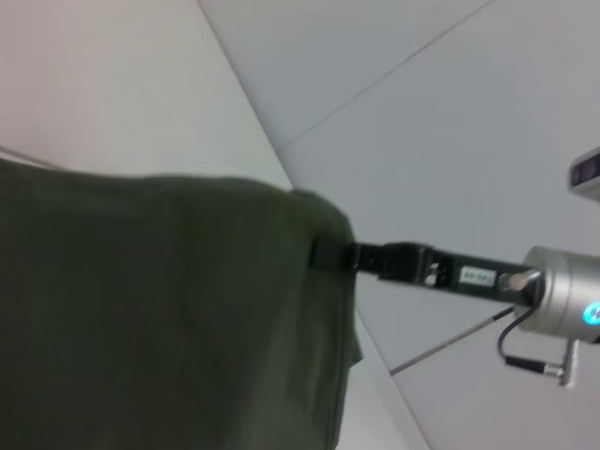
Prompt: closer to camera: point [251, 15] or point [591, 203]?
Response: Point [591, 203]

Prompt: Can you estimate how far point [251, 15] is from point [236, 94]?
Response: Approximately 6.5 inches

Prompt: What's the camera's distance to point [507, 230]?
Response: Approximately 32.2 inches

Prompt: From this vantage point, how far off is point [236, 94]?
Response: Approximately 37.6 inches

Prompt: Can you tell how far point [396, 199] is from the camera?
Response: Approximately 35.0 inches

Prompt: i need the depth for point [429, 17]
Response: Approximately 35.4 inches

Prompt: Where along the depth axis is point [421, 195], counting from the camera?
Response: Approximately 34.4 inches

